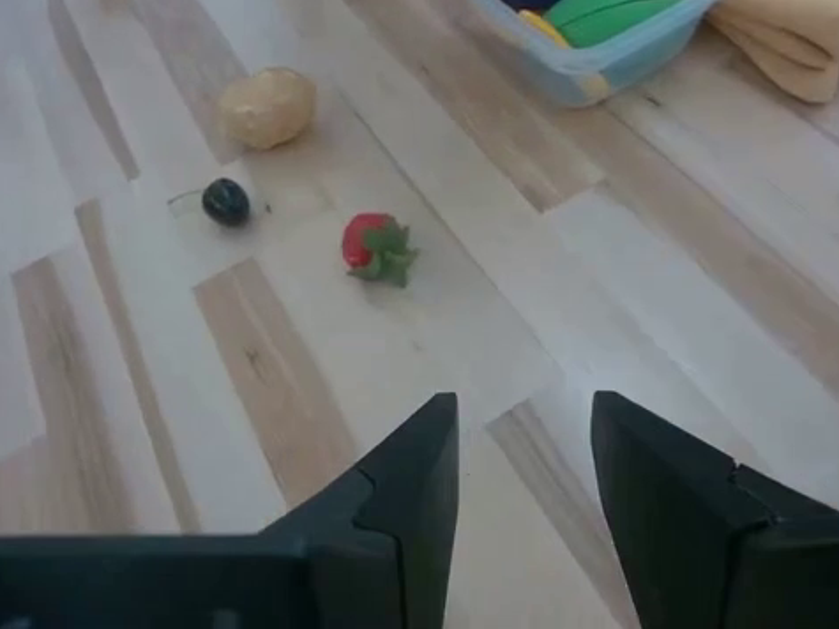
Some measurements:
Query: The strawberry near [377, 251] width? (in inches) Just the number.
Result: 1.5
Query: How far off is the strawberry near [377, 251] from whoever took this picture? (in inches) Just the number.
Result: 10.9
